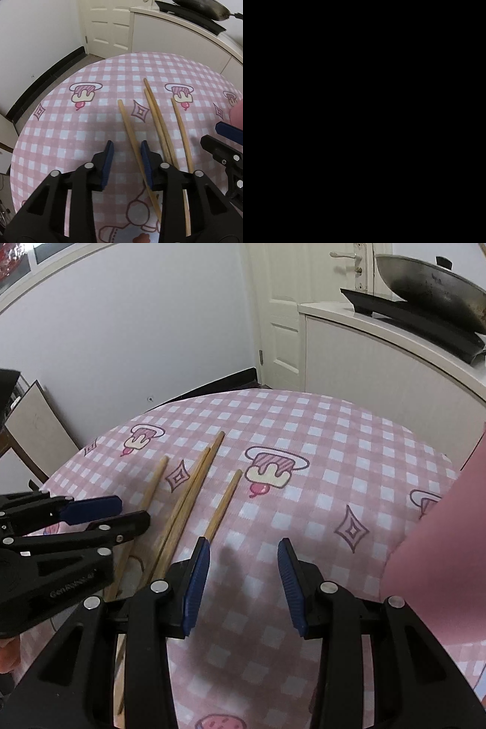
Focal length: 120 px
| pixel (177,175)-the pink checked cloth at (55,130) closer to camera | pixel (177,175) |
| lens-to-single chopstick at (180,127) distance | 13.6 centimeters |
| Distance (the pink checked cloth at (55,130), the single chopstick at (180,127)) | 16.5 centimeters |
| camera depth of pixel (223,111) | 14.8 centimeters |
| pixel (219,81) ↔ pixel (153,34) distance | 29.1 centimeters |
